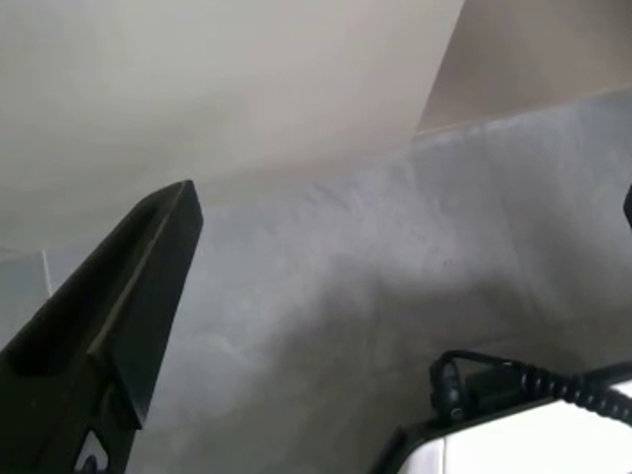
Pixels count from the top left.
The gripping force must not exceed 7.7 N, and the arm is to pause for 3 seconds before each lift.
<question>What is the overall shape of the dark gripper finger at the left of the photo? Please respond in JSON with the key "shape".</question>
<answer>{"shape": "tapered wedge"}</answer>
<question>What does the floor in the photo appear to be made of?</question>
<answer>Ceramic or stone tile</answer>
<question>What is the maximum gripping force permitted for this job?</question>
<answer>7.7 N</answer>
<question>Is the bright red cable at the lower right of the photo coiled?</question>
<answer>It is coiled, but black, not red.</answer>
<question>What's the range from the camera to the grey floor at [340, 358]?</question>
<answer>660 mm</answer>
